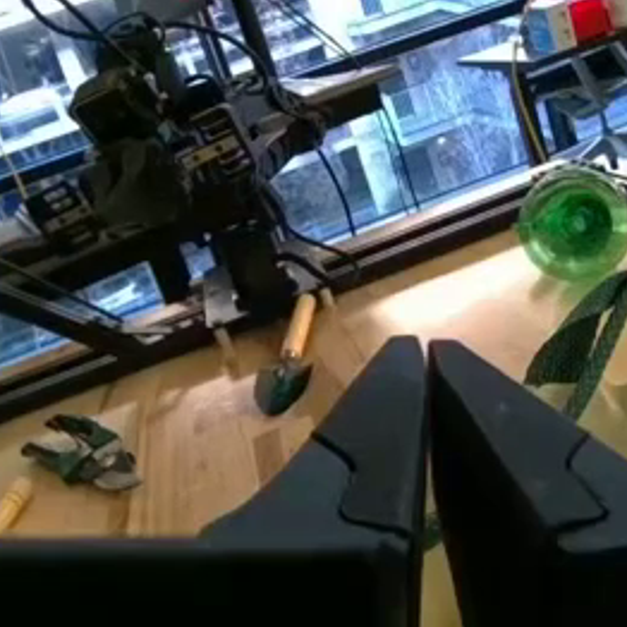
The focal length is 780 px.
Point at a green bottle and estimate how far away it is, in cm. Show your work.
Position in the image: (577, 211)
Endpoints: (575, 166), (575, 278)
Span in the image = 278 − 166 = 112 px
Real span ≈ 8.5 cm
Distance from the camera = focal length × real span ÷ span in the image = 780 × 8.5 ÷ 112 = 59.2 cm
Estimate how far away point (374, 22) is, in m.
3.720
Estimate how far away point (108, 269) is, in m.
0.711
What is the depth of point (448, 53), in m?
3.777
